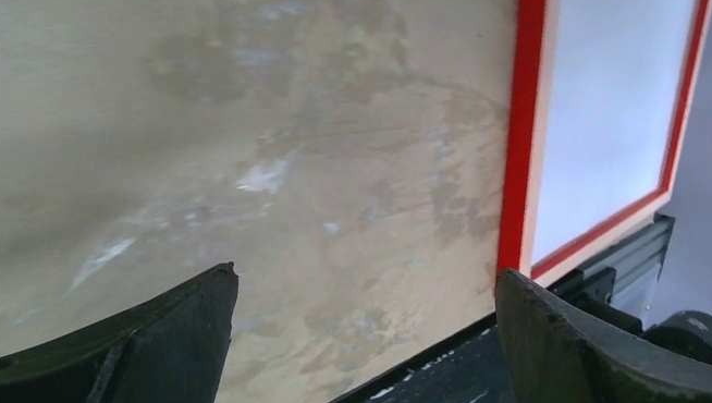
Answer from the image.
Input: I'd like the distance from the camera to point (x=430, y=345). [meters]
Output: Approx. 0.332 m.
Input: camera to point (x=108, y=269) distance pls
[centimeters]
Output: Approx. 17.6 cm.
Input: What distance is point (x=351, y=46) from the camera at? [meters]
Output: Approx. 0.216 m.
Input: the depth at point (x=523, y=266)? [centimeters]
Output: Approx. 34.2 cm.
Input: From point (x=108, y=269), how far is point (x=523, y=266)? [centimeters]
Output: Approx. 27.3 cm.
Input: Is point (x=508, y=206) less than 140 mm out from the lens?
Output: No.
